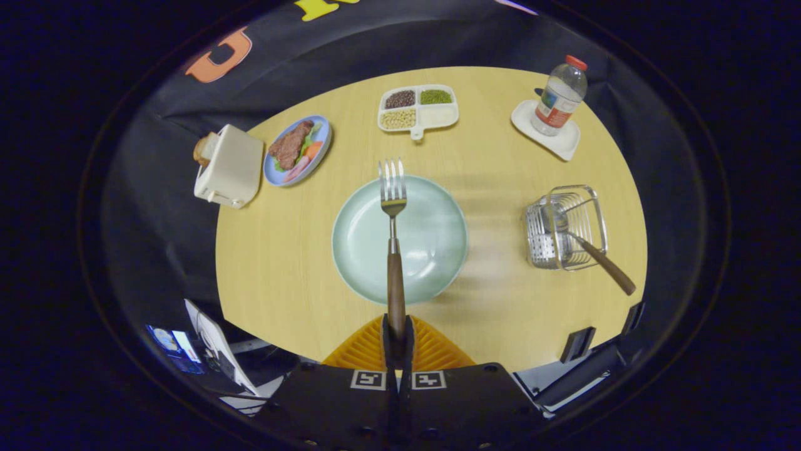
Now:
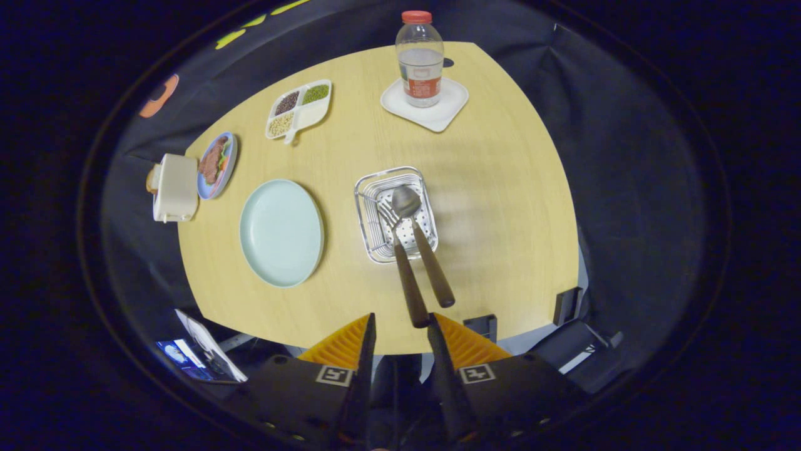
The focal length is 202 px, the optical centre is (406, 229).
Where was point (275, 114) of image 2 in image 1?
[387, 108]
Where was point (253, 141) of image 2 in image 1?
[354, 131]
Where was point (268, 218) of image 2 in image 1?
[380, 217]
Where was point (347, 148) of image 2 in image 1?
[486, 158]
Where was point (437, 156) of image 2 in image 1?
[565, 182]
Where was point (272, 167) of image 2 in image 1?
[386, 161]
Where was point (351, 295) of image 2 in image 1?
[478, 315]
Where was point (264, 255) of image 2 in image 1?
[362, 261]
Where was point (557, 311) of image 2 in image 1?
[624, 324]
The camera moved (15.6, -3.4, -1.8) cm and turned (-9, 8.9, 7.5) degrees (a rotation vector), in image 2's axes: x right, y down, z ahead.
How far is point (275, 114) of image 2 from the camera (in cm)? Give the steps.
In image 1: (387, 108)
Lens distortion: too large to triangulate
Estimated depth ≈ 29.2 cm
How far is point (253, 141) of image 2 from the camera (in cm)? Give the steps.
In image 1: (354, 131)
Lens distortion: too large to triangulate
Estimated depth ≈ 31.5 cm
